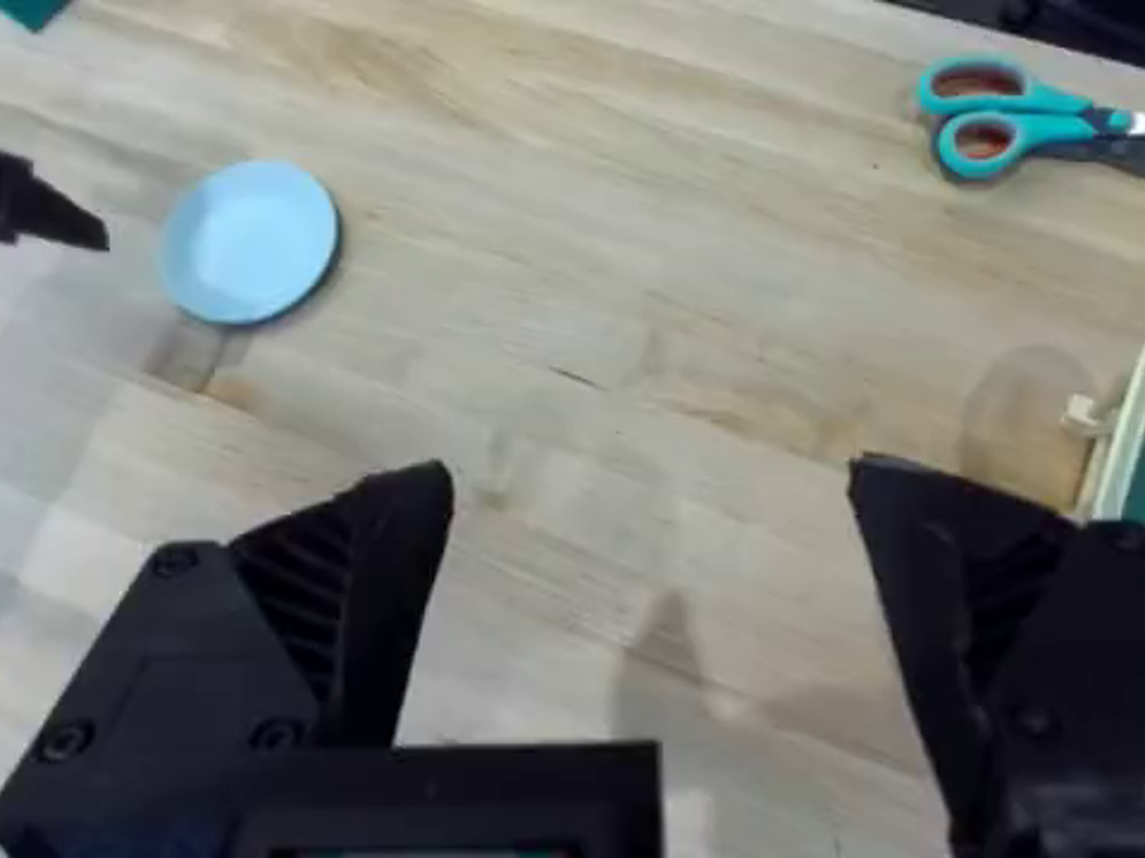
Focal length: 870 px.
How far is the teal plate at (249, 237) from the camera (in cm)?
57.5
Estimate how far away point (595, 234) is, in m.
0.541
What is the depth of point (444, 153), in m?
0.568
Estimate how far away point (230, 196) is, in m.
0.565
